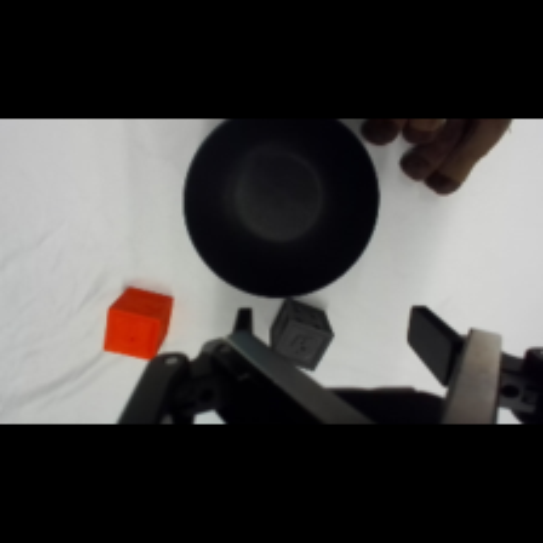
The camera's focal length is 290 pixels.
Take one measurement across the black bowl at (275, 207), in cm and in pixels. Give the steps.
Physical size ≈ 17.7 cm
Opposite edges: (185, 208), (376, 208)
Apparent size = 376 − 185 = 191 px
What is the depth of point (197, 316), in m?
0.371
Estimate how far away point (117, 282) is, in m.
0.350
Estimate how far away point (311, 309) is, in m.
0.362
